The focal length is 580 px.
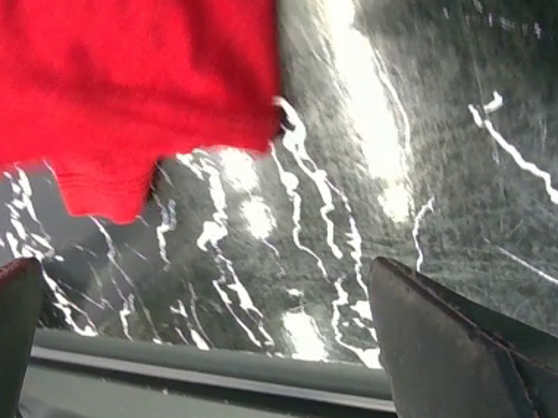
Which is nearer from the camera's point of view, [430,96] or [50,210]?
[430,96]

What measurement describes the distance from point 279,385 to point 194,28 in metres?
0.199

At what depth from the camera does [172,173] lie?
27.5 cm

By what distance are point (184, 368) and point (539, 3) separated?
279 millimetres

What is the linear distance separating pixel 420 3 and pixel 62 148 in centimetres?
17.7

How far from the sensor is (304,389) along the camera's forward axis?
0.314 meters

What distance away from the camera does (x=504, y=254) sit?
0.724 feet

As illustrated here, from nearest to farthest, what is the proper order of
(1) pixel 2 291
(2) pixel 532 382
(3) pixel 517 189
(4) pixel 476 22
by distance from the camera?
(2) pixel 532 382, (1) pixel 2 291, (4) pixel 476 22, (3) pixel 517 189

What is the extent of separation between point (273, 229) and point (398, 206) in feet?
0.198

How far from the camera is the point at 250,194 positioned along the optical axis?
26.0 cm

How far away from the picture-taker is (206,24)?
217mm

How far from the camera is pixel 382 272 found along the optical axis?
144 mm

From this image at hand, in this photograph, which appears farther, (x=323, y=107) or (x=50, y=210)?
(x=50, y=210)

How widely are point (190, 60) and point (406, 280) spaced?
13.5 cm

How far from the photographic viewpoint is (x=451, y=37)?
189 millimetres

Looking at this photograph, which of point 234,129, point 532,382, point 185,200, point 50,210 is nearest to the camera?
point 532,382

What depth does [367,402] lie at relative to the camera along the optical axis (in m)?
0.296

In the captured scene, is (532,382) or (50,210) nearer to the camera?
(532,382)

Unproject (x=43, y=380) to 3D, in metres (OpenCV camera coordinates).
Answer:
(-0.196, 0.144, 0.462)

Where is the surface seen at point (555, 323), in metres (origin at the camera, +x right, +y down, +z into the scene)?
(0.102, 0.042, 0.226)

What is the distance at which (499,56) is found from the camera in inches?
7.32

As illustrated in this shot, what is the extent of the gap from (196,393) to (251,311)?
0.099 metres

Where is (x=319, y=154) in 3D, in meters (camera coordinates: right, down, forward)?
(0.016, -0.022, 0.233)
